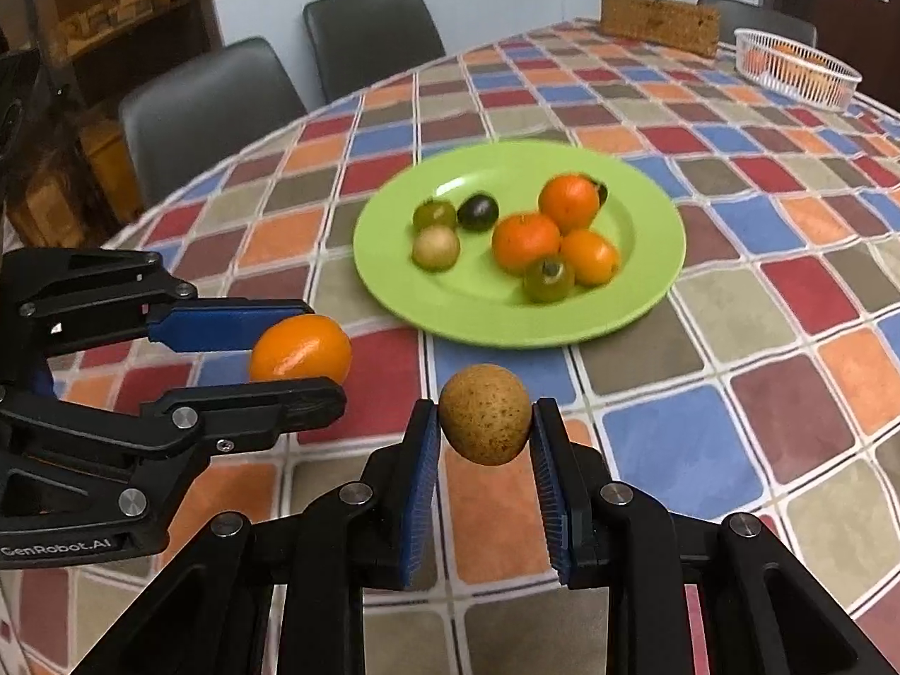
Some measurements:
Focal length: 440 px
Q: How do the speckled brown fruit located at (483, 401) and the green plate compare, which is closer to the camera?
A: The speckled brown fruit.
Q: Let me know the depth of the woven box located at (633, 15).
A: 72.8 cm.
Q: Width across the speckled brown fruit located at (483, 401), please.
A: 2.5 cm.
